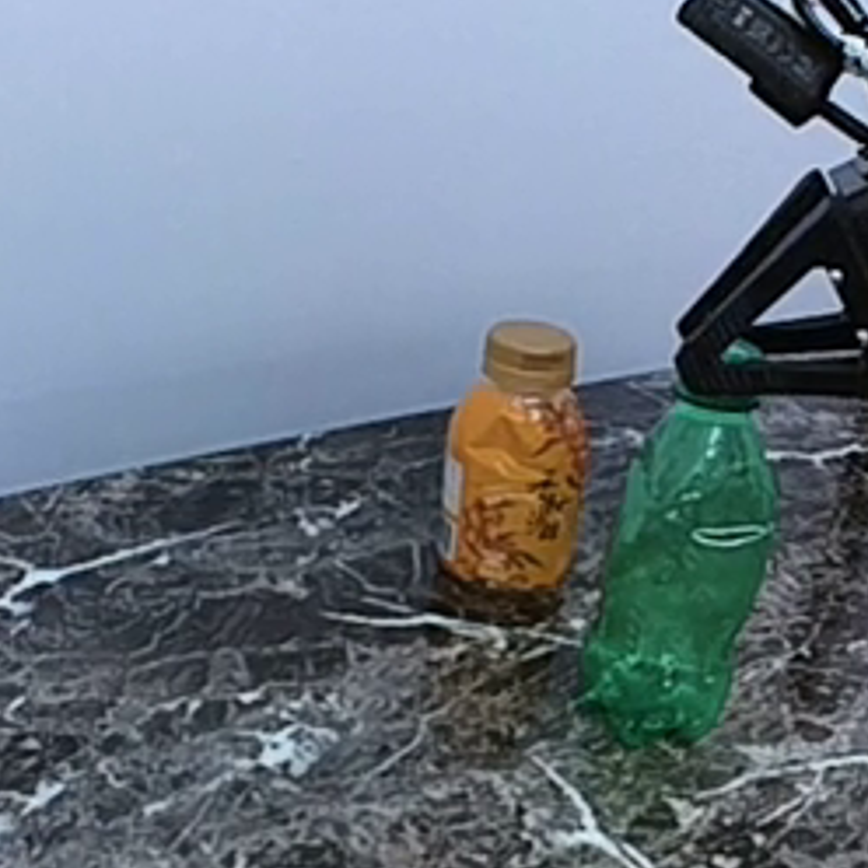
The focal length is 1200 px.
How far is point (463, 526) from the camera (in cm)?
53.6
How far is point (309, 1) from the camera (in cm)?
59.6
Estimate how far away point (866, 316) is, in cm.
33.8
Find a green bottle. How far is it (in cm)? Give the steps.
Location: (680, 572)
Edges: (606, 554), (758, 595)
Apparent size = √((758 − 606)² + (595 − 554)²) = 157 px
True size ≈ 5.9 cm
Distance from the camera = focal length × true size ÷ apparent size = 1200 × 5.9 ÷ 157 = 45.1 cm
